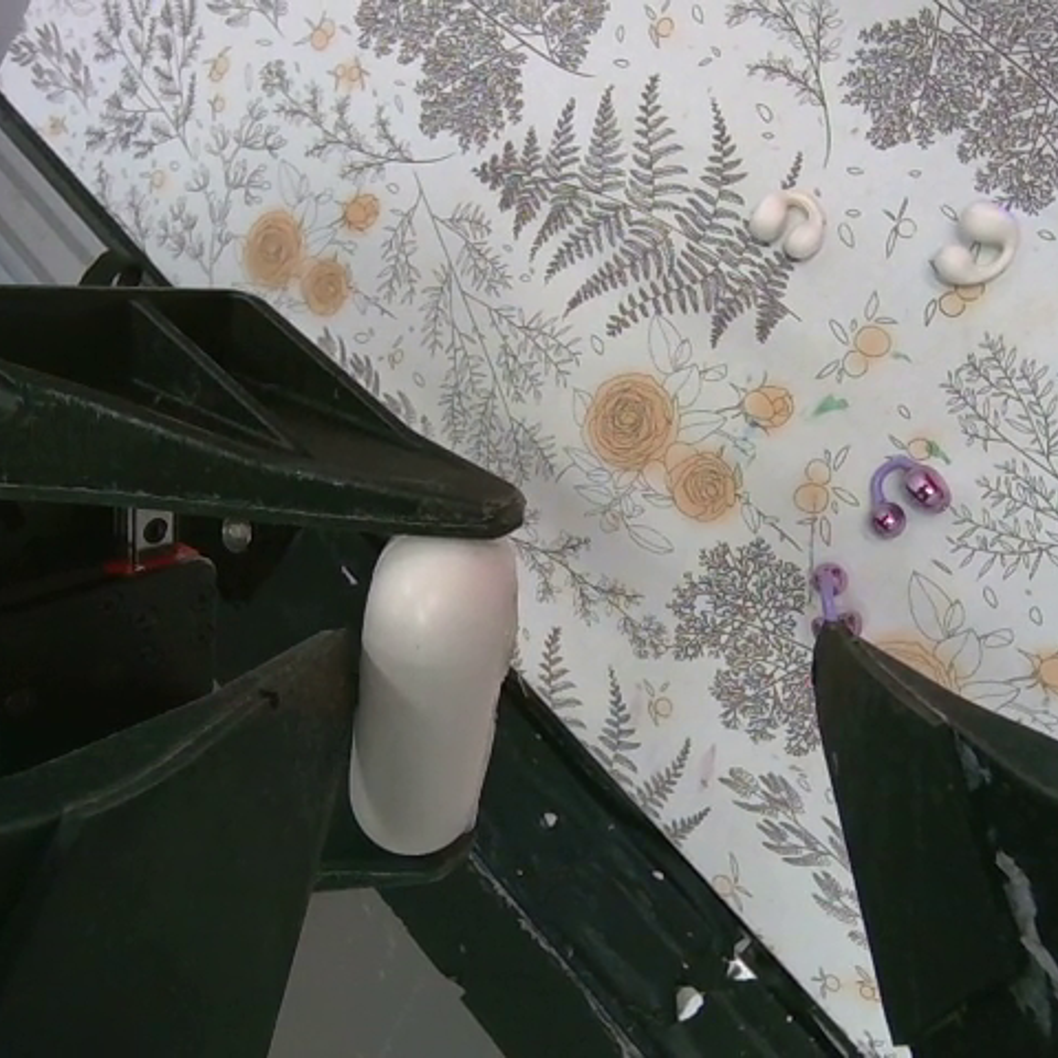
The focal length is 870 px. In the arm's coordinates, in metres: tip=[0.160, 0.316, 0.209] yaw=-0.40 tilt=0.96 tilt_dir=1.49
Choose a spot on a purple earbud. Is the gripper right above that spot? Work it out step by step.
Purple earbud: pixel (929, 490)
Spot straight below the gripper: (809, 599)
Offset right in the image: about 0.043 m
Offset up in the image: about 0.039 m
Image right, in the arm's axes = (cos(yaw), sin(yaw)) = (cos(-0.40), sin(-0.40)) = (0.921, -0.389)
Image up, in the arm's axes = (-sin(yaw), cos(yaw)) = (0.389, 0.921)
Move = offset right * image right + offset up * image up = 0.043 * (0.921, -0.389) + 0.039 * (0.389, 0.921) = (0.055, 0.019) m
Target = tip + move = (0.160, 0.316) + (0.055, 0.019) = (0.215, 0.335) m
Length of the move = sqrt(0.055^2 + 0.019^2) = 0.058 m
Lined up (within 0.02 m)? 0.058 >= 0.02, so no
